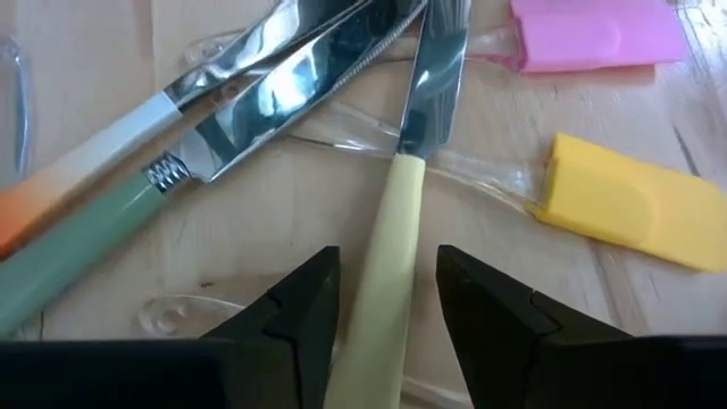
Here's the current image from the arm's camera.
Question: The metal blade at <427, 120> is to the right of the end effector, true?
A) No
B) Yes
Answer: B)

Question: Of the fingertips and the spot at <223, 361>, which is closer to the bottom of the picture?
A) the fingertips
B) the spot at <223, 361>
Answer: B)

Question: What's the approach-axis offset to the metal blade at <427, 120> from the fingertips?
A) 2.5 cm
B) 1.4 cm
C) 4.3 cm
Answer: A)

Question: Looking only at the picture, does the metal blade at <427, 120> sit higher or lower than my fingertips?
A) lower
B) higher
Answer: B)

